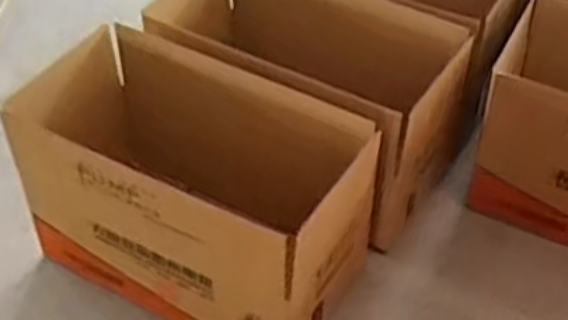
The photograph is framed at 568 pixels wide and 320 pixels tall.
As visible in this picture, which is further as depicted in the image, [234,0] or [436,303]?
[234,0]

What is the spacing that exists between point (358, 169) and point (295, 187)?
0.206 metres

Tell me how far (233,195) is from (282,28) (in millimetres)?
222

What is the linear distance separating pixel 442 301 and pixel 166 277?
306mm

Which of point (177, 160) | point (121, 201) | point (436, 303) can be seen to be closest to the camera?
point (121, 201)

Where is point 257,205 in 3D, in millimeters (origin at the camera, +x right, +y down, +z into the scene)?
(-33, 57, 1084)

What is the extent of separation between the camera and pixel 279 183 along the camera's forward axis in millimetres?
1033

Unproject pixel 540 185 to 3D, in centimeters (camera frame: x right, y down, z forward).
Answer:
(29.4, 3.0, 97.8)

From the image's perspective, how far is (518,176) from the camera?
3.223ft

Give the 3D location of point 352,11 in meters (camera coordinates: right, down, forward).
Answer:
(0.081, -0.174, 1.019)

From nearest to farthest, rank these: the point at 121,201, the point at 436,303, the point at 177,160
the point at 121,201
the point at 436,303
the point at 177,160

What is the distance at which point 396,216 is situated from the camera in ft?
3.283

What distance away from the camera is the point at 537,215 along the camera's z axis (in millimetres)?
1010

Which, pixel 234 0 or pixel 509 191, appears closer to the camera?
pixel 509 191

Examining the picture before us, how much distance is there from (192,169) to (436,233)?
11.96 inches

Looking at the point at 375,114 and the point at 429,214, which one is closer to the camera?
the point at 375,114

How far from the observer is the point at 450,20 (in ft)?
3.194

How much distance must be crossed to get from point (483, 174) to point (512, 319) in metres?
0.169

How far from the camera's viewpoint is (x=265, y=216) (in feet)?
3.578

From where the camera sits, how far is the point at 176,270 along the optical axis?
87.8cm

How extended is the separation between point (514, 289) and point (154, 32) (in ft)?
1.626

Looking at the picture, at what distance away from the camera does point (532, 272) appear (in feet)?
3.274

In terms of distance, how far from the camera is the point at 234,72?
0.909m
